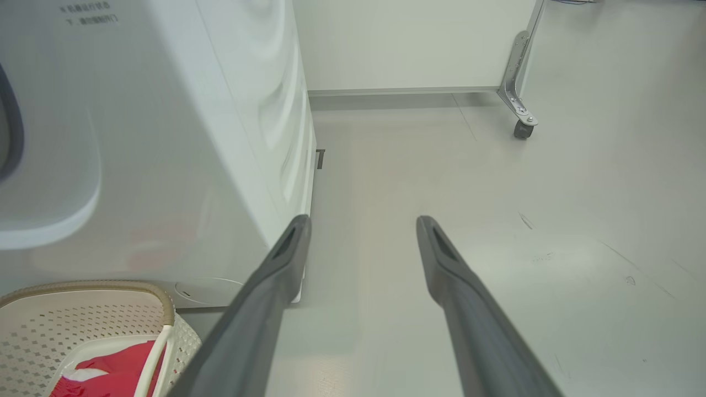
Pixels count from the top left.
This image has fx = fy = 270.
Which of pixel column 606, row 281 and the castor @ column 520, row 129 is the camera farther from? Reply in plain English.
=> The castor @ column 520, row 129 is farther.
Checking: how far is pixel column 339, row 41 from my camera right now? Reply in plain English.
=> About 0.697m from the camera.
Measure pixel column 149, row 35 to the castor @ column 520, row 129, straight line. Reply in plain English.
=> Estimated: 0.822m.
What's the z-distance of pixel column 511, row 280 from the camera? Reply in plain English.
=> About 0.467m from the camera.
Which of pixel column 149, row 35 or pixel column 370, row 140 is the shorter distance from the camera? Reply in plain English.
=> pixel column 149, row 35
Assess if pixel column 350, row 90 is at a larger distance from the camera than pixel column 150, row 188. Yes or no?
=> yes
If you stretched a string from pixel column 511, row 280 straight to pixel column 339, row 41, how long would it be? Reply in plain English.
=> roughly 0.692m
